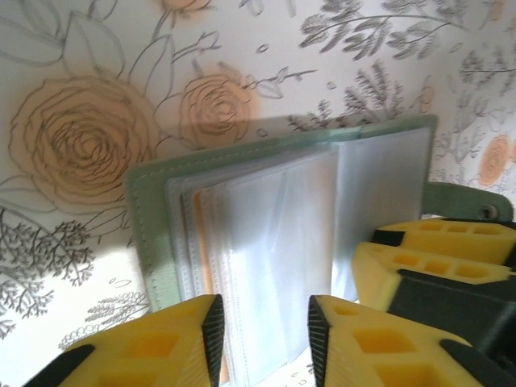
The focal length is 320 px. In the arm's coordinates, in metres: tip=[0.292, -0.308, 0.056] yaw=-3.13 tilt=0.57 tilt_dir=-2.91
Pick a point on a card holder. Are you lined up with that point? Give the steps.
Card holder: at (151, 242)
Going straight down, the gripper lands at: (220, 260)
Offset right in the image ≈ -0.023 m
Offset up in the image ≈ 0.011 m
Image right, in the arm's axes = (cos(yaw), sin(yaw)) = (cos(-3.13), sin(-3.13)) = (-1.000, -0.012)
Image up, in the arm's axes = (-sin(yaw), cos(yaw)) = (0.012, -1.000)
Move = offset right * image right + offset up * image up = -0.023 * (-1.000, -0.012) + 0.011 * (0.012, -1.000) = (0.023, -0.011) m
New position = tip + move = (0.292, -0.308) + (0.023, -0.011) = (0.315, -0.319) m
Length of the move = sqrt(0.023^2 + (-0.011)^2) = 0.025 m
Lined up (within 0.02 m)? 0.025 >= 0.02, so no
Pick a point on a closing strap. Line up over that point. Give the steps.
Closing strap: at (472, 205)
Going straight down, the gripper lands at: (220, 260)
Offset right in the image ≈ 0.141 m
Offset up in the image ≈ -0.002 m
Image right, in the arm's axes = (cos(yaw), sin(yaw)) = (cos(-3.13), sin(-3.13)) = (-1.000, -0.012)
Image up, in the arm's axes = (-sin(yaw), cos(yaw)) = (0.012, -1.000)
Move = offset right * image right + offset up * image up = 0.141 * (-1.000, -0.012) + (-0.002) * (0.012, -1.000) = (-0.141, 0.000) m
New position = tip + move = (0.292, -0.308) + (-0.141, 0.000) = (0.151, -0.308) m
Length of the move = sqrt((-0.141)^2 + 0.000^2) = 0.141 m
Lined up to begin with (within 0.02 m)? 0.141 >= 0.02, so no
